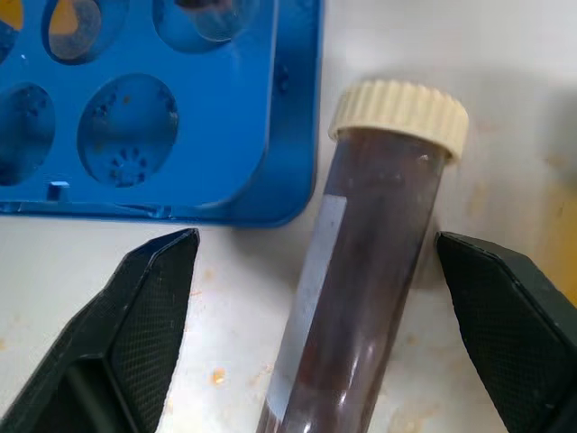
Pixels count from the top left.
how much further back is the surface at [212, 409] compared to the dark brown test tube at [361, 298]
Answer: 3.4 centimeters.
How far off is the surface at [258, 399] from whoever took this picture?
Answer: 11.4 centimeters.
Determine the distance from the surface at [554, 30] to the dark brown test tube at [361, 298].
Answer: 9.6 centimeters.
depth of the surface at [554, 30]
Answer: 10.2 centimeters.
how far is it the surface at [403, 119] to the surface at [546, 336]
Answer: 5.2 centimeters.
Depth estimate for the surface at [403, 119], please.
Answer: 8.3 centimeters.
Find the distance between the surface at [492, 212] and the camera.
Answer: 10.2 centimeters.
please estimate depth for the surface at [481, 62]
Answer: 10.6 centimeters.
